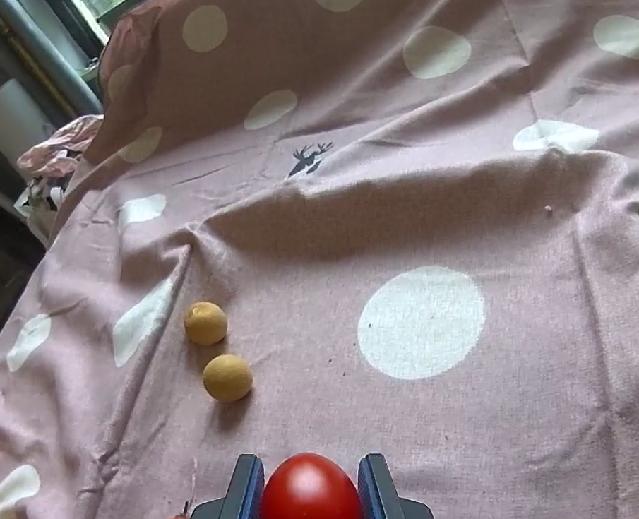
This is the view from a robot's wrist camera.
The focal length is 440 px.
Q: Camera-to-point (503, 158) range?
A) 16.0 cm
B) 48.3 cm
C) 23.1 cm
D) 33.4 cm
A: C) 23.1 cm
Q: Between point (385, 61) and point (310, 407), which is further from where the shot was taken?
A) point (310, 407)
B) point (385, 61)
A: B) point (385, 61)
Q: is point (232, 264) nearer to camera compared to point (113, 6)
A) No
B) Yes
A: B) Yes
